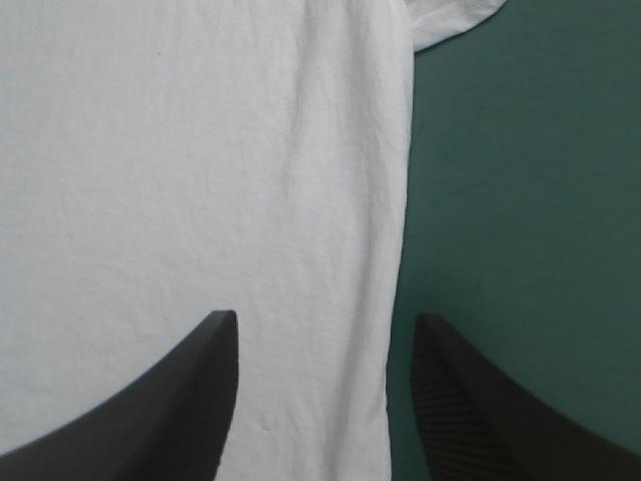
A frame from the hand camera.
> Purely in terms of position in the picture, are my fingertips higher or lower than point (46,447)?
higher
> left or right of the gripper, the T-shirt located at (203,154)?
left
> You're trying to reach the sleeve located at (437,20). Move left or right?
right
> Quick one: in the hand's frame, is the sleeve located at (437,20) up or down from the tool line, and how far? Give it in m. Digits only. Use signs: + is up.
0.078
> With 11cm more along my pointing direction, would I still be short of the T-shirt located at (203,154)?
yes
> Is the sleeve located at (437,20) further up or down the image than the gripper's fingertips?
up
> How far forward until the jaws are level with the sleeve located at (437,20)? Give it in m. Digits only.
0.231
